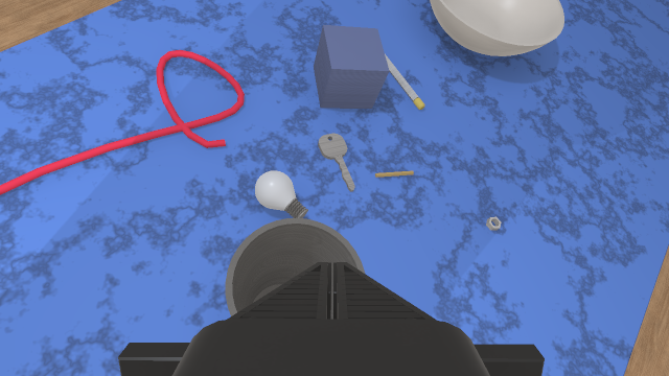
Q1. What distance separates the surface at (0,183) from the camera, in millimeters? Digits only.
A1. 258

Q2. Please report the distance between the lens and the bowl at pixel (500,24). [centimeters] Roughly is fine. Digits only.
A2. 45

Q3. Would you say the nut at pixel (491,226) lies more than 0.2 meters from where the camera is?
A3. yes

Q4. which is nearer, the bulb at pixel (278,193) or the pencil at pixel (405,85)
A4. bulb

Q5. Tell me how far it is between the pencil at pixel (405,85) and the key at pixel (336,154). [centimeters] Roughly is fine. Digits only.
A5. 11

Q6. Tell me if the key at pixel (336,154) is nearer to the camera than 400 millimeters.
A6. yes

